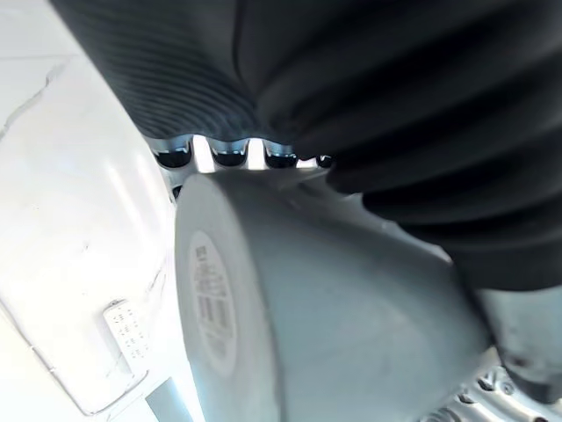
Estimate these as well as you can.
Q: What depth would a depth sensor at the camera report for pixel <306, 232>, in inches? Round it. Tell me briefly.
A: Approximately 3 inches.
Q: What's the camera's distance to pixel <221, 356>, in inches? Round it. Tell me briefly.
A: About 3 inches.
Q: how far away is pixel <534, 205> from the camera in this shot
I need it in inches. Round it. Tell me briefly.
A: Roughly 2 inches from the viewpoint.
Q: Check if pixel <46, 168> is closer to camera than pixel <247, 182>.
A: no
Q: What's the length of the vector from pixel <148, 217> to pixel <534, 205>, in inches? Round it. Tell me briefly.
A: It's about 30 inches.
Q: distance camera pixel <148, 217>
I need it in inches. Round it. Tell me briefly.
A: About 27 inches from the camera.
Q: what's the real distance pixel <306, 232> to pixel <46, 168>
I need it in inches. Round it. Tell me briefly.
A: They're about 26 inches apart.
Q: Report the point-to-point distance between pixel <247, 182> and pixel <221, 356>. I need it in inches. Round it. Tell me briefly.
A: I'd say 2 inches.
